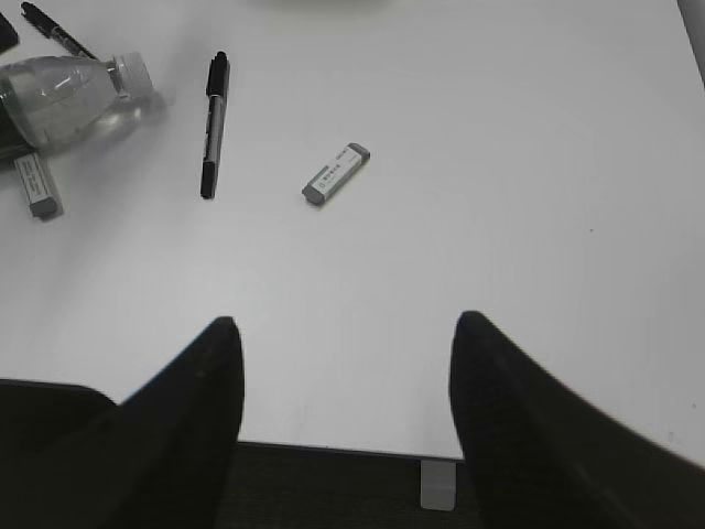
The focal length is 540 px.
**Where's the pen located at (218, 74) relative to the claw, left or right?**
Left

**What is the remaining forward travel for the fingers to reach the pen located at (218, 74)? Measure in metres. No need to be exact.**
Approximately 0.35 m

